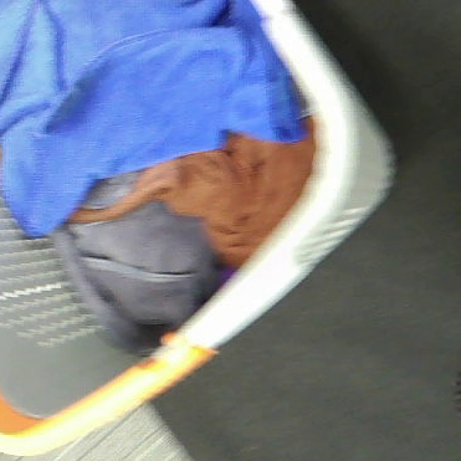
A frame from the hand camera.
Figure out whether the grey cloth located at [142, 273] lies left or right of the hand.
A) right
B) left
B
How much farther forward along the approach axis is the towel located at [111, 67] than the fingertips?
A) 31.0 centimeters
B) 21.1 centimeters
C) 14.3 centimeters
A
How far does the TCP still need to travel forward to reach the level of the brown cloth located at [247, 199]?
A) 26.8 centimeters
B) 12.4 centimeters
A
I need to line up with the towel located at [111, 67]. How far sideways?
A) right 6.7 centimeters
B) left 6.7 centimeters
B
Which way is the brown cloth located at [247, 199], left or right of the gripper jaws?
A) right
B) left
A
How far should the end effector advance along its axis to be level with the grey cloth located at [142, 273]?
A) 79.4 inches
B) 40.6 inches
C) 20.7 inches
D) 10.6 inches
D
